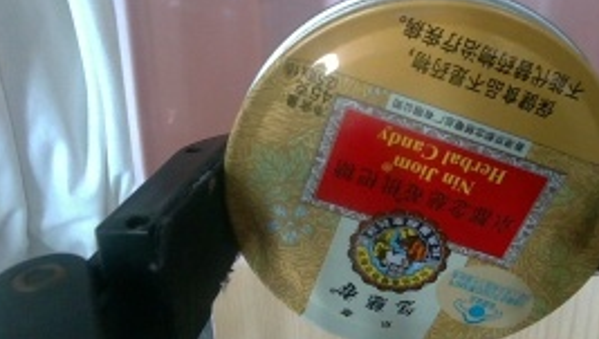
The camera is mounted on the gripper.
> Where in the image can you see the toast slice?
Not visible.
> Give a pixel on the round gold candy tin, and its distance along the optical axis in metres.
(427, 169), 0.076 m
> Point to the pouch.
Not found.
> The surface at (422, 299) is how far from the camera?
0.086 m.
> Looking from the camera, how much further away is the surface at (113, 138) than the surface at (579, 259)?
0.187 m.
